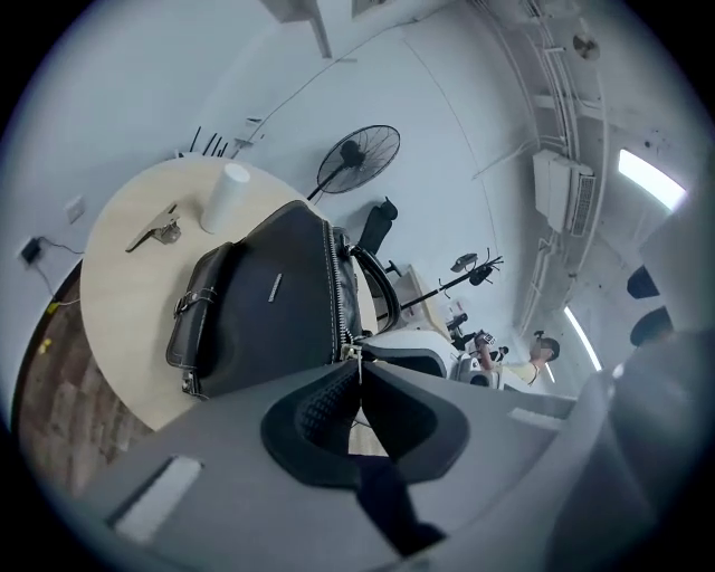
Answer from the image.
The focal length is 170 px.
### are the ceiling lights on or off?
The ceiling lights are on.

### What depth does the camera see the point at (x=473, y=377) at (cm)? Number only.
13.6

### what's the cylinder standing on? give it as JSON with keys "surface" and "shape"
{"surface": "light wood-look tabletop", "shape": "round"}

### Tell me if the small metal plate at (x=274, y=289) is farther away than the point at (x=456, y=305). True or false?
false

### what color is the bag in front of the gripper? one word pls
Black

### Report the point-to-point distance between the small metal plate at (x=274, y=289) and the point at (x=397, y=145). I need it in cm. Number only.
150.8

